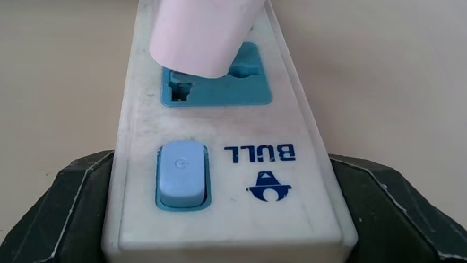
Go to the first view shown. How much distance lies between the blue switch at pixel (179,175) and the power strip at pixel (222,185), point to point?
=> 0.4 inches
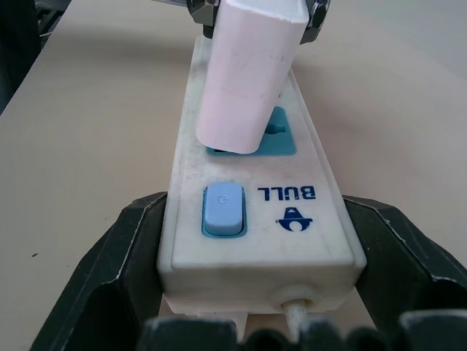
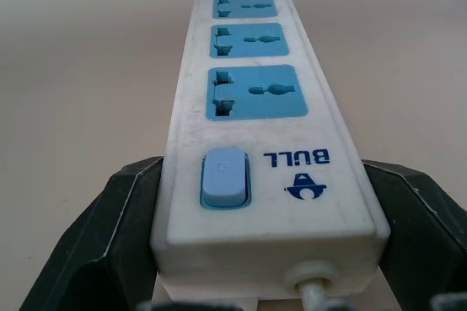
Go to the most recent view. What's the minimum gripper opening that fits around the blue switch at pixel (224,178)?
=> 0.4 inches
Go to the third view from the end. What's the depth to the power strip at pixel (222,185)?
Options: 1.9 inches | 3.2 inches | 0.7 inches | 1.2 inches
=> 3.2 inches
